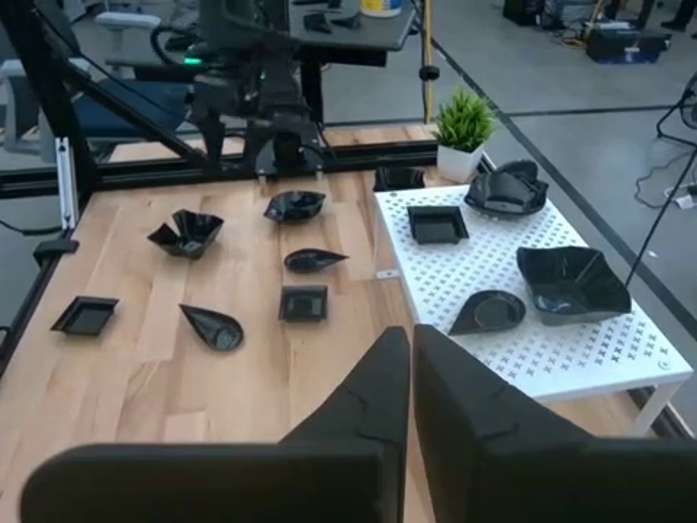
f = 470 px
> Which object is smaller, the small green potted plant at (465, 121) or the wavy-edged square black dish at (436, 220), in terms of real physical size?
wavy-edged square black dish
> which direction does the wavy-edged square black dish at (436, 220) need to be dragged to reach the white perforated stand at (568, 362), right or left?
right
> What depth direction, closer to the camera or farther from it, takes the wavy-edged square black dish at (436, 220) to the small green potted plant at (465, 121)?
farther
> With the white perforated stand at (568, 362) as the destination, does the small green potted plant at (465, 121) travel closer to the camera or farther from the camera?
closer
